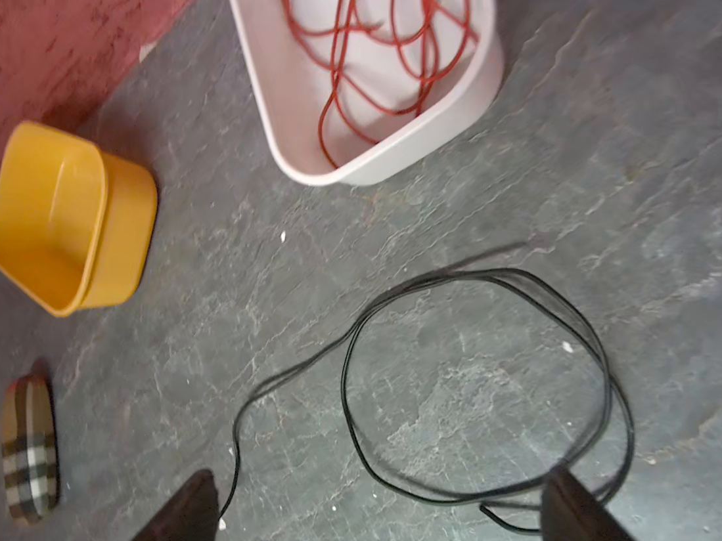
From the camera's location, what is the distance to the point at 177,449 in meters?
0.439

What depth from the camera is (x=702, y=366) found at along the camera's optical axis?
222mm

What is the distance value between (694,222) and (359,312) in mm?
213

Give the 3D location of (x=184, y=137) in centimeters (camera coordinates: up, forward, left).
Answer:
(13.1, 46.1, 18.3)

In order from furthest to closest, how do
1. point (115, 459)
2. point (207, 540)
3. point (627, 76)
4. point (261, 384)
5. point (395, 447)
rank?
point (115, 459) > point (261, 384) > point (395, 447) > point (627, 76) > point (207, 540)

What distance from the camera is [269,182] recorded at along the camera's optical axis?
39.2 centimetres

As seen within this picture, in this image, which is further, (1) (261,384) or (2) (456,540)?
(1) (261,384)

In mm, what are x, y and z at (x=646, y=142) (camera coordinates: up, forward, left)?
(66, 238, -158)

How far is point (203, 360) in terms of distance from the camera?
0.426 meters

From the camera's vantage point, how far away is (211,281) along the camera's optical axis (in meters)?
0.427

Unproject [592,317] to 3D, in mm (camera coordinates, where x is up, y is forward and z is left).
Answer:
(-25, 249, -132)

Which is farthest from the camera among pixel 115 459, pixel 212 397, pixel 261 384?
pixel 115 459

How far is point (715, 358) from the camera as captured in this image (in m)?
0.219

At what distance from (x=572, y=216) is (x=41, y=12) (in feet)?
1.796

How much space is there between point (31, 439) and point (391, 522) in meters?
0.467

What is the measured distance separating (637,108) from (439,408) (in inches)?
8.18

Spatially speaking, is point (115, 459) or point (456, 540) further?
point (115, 459)

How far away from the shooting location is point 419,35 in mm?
309

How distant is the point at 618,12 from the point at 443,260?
172mm

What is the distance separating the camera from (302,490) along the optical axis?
1.167ft

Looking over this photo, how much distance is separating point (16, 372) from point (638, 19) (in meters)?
0.794

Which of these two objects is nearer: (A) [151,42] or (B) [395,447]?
(B) [395,447]

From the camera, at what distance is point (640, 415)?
23.5 centimetres
